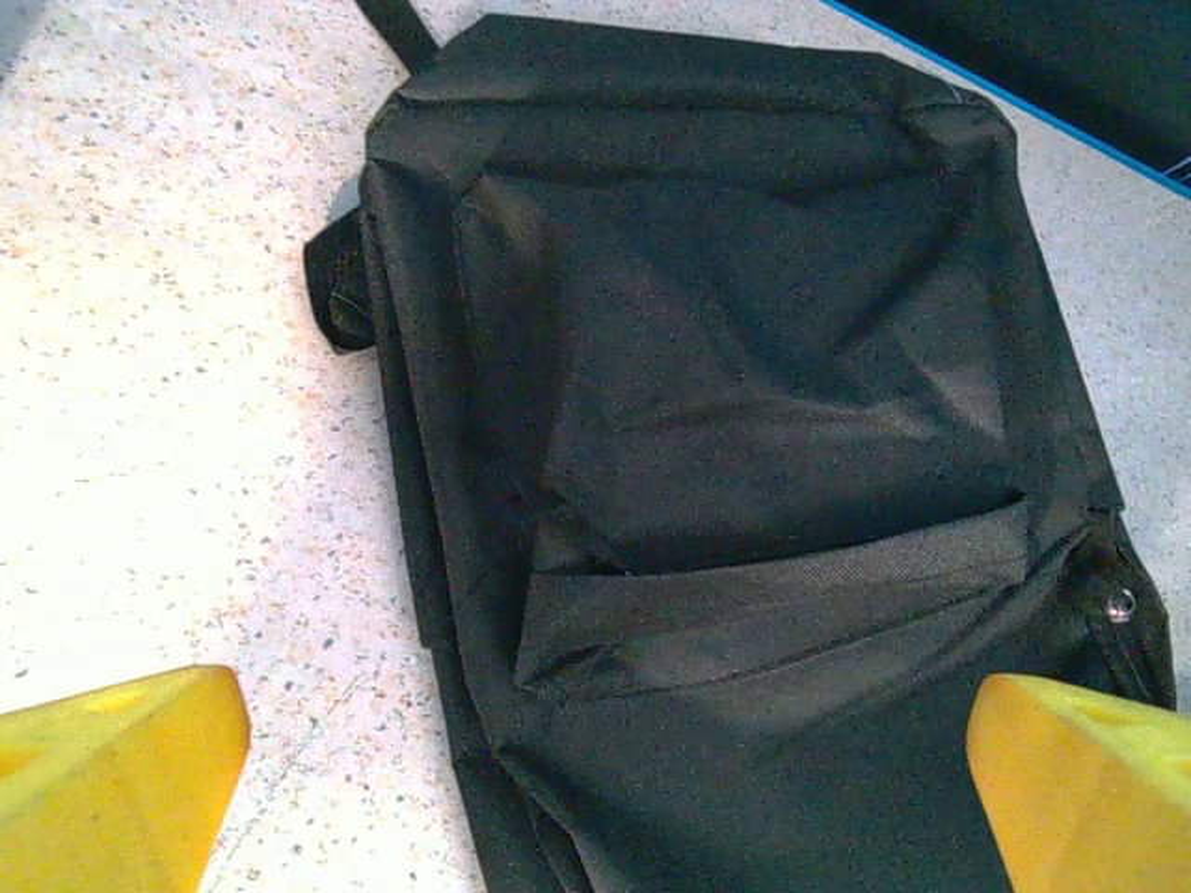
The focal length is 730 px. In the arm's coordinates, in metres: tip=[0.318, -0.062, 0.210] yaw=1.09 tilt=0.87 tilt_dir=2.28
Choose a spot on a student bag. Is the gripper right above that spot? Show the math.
Student bag: pixel (747, 466)
Spot straight below the gripper: (388, 689)
Gap right in the image: about 0.101 m
Gap up in the image: about 0.075 m
Image right, in the arm's axes = (cos(yaw), sin(yaw)) = (cos(1.09), sin(1.09)) = (0.462, 0.887)
Image up, in the arm's axes = (-sin(yaw), cos(yaw)) = (-0.887, 0.462)
Move = gap right * image right + gap up * image up = 0.101 * (0.462, 0.887) + 0.075 * (-0.887, 0.462) = (-0.020, 0.124) m
New position = tip + move = (0.318, -0.062) + (-0.020, 0.124) = (0.298, 0.062) m
Distance to move = sqrt((-0.020)^2 + 0.124^2) = 0.126 m
Lined up (within 0.02 m)? 0.126 >= 0.02, so no
